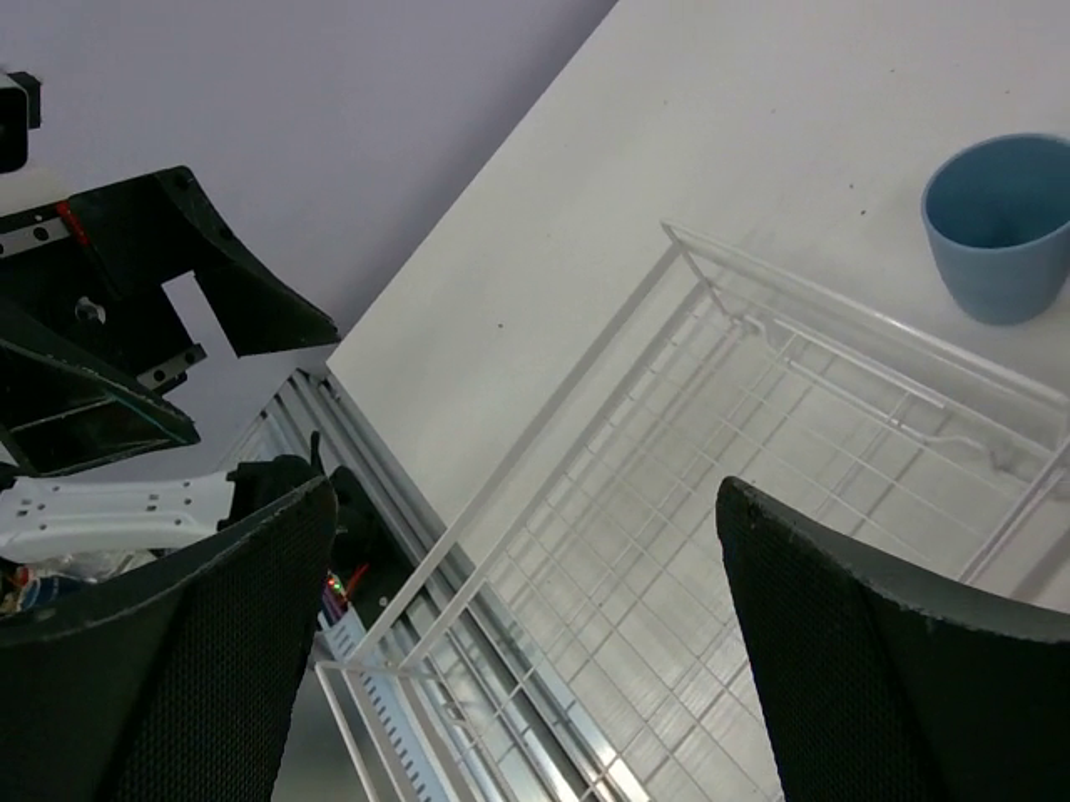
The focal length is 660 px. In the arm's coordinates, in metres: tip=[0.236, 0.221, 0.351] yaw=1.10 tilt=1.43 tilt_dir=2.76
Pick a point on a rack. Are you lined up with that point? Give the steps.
Rack: pixel (733, 368)
Going straight down, the gripper lands at: (826, 676)
Error right in the picture ≈ -0.019 m
Error up in the picture ≈ 0.229 m
Picture right, in the arm's axes = (cos(yaw), sin(yaw)) = (cos(1.10), sin(1.10)) = (0.454, 0.891)
Picture up, in the arm's axes = (-sin(yaw), cos(yaw)) = (-0.891, 0.454)
Move = error right × picture right + error up × picture up = -0.019 × (0.454, 0.891) + 0.229 × (-0.891, 0.454) = (-0.213, 0.087) m
Goal = tip + move = (0.236, 0.221) + (-0.213, 0.087) = (0.023, 0.308) m
Distance to move = √((-0.213)² + 0.087²) = 0.230 m
Lined up (within 0.02 m)? 0.230 ≥ 0.02, so no
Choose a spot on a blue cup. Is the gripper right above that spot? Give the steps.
Blue cup: pixel (997, 199)
Going straight down, the gripper lands at: (826, 676)
Error right in the picture ≈ 0.168 m
Error up in the picture ≈ 0.246 m
Picture right, in the arm's axes = (cos(yaw), sin(yaw)) = (cos(1.10), sin(1.10)) = (0.454, 0.891)
Picture up, in the arm's axes = (-sin(yaw), cos(yaw)) = (-0.891, 0.454)
Move = error right × picture right + error up × picture up = 0.168 × (0.454, 0.891) + 0.246 × (-0.891, 0.454) = (-0.143, 0.261) m
Goal = tip + move = (0.236, 0.221) + (-0.143, 0.261) = (0.093, 0.482) m
Distance to move = √((-0.143)² + 0.261²) = 0.298 m
Lined up (within 0.02 m)? 0.298 ≥ 0.02, so no
